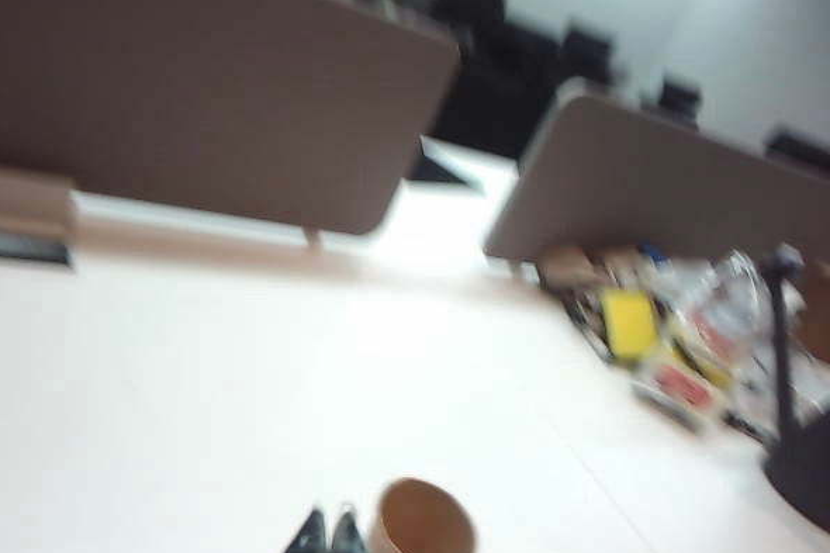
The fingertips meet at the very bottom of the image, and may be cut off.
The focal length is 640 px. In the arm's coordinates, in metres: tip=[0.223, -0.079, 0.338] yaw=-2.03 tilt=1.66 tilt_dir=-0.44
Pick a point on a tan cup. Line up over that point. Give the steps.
Tan cup: pixel (421, 542)
Spot straight below the gripper: below the image
Offset right in the image ≈ 0.114 m
Offset up in the image ≈ 0.270 m
Image right, in the arm's axes = (cos(yaw), sin(yaw)) = (cos(-2.03), sin(-2.03)) = (-0.443, -0.896)
Image up, in the arm's axes = (-sin(yaw), cos(yaw)) = (0.896, -0.443)
Move = offset right × image right + offset up × image up = 0.114 × (-0.443, -0.896) + 0.270 × (0.896, -0.443) = (0.191, -0.222) m
New position = tip + move = (0.223, -0.079) + (0.191, -0.222) = (0.414, -0.301) m
Distance to move = √(0.191² + (-0.222)²) = 0.293 m
Lined up before the move (within 0.02 m)? 0.293 ≥ 0.02, so no
